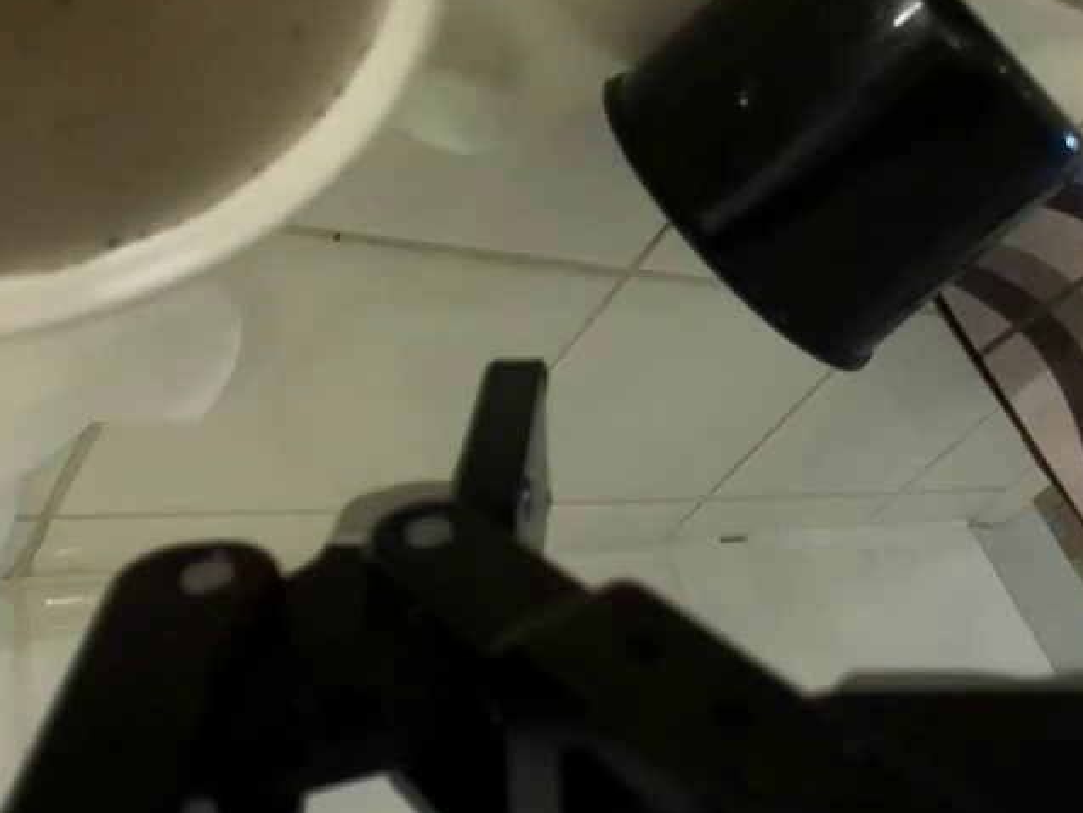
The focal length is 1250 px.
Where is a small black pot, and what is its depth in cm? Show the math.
Pixel: (844, 133)
Opposite edges: (698, 255), (973, 10)
Size in the image = √((973 − 698)² + (255 − 10)²) = 368 px
Real size ≈ 6.1 cm
Depth = focal length × real size / size in the image = 1250 × 6.1 / 368 = 20.7 cm
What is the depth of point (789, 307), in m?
0.221
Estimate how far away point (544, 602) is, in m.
0.099
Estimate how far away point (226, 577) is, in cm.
10.6
